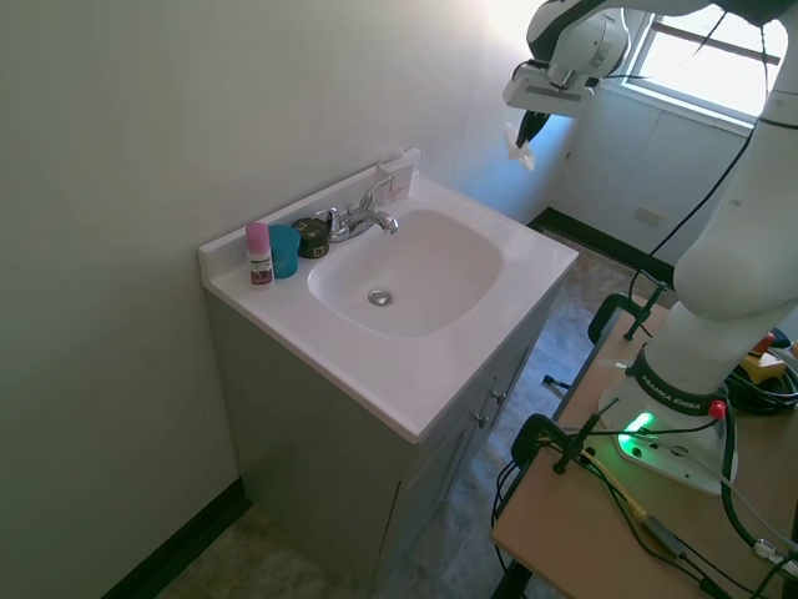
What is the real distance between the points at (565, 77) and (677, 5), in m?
0.319
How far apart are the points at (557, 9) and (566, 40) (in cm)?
5.3
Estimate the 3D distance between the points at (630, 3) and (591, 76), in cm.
20.4
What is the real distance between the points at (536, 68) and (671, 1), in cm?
34.4
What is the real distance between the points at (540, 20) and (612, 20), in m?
0.136
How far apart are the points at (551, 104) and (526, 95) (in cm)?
7.0
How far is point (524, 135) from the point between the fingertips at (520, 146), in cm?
3.9
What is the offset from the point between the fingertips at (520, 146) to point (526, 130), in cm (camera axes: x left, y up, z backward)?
-0.3, 2.3, 4.7
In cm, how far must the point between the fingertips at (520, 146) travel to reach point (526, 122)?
6.5
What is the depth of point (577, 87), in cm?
104.1
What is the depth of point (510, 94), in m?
1.033
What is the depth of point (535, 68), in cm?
100.9
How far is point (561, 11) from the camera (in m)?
0.816
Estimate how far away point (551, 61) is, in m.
0.897
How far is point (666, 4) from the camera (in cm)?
69.2
